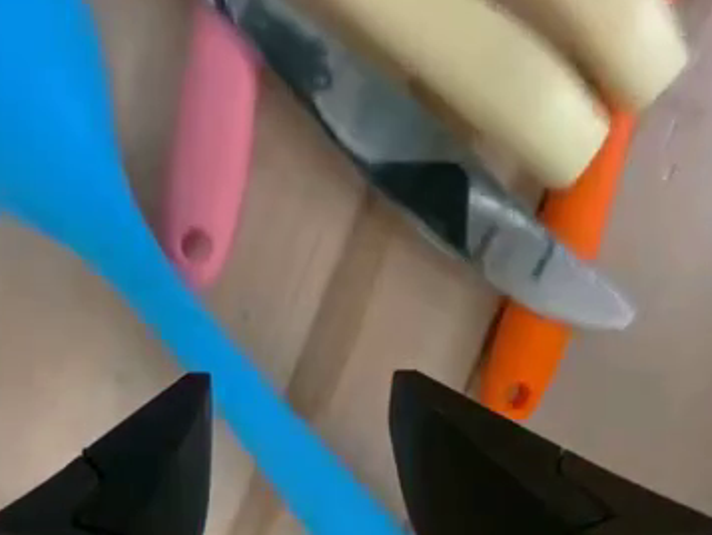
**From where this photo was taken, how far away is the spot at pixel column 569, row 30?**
Somewhere near 15.7cm.

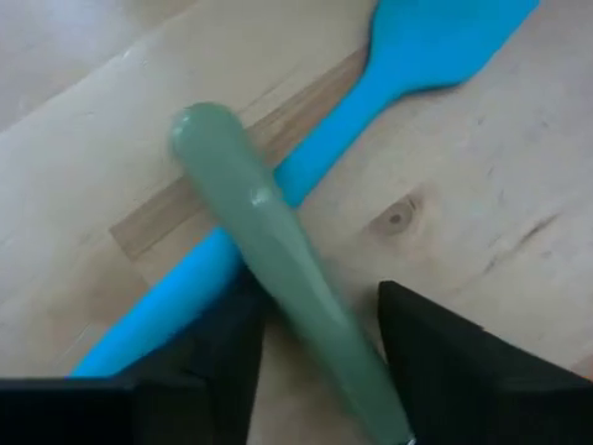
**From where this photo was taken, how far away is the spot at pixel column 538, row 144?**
Somewhere near 11.8cm.

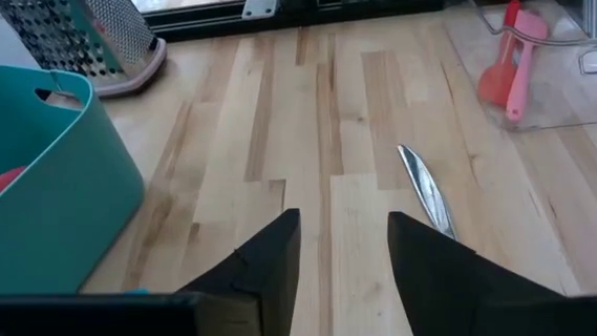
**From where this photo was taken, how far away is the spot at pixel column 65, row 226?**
Somewhere near 26.5cm.

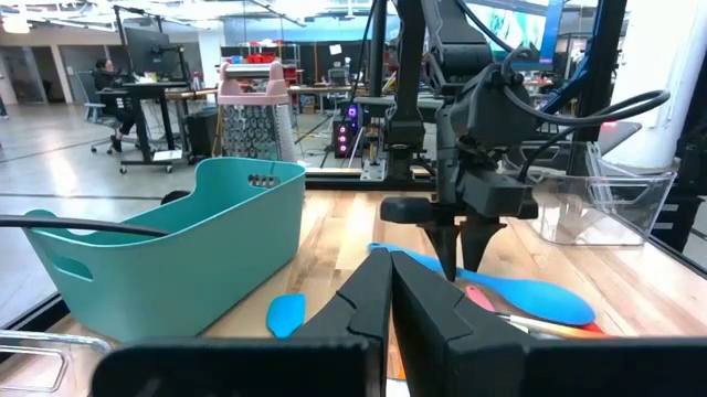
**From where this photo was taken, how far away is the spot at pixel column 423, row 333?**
Somewhere near 7.3cm.

